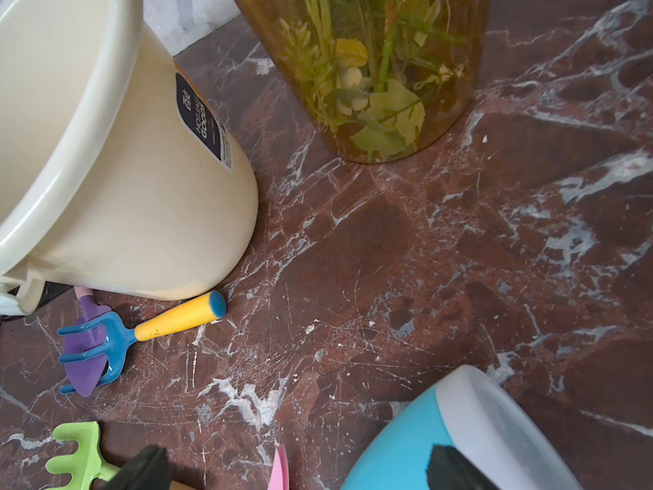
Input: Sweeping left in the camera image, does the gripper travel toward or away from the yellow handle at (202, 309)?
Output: toward
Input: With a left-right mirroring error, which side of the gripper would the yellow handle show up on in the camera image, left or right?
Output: right
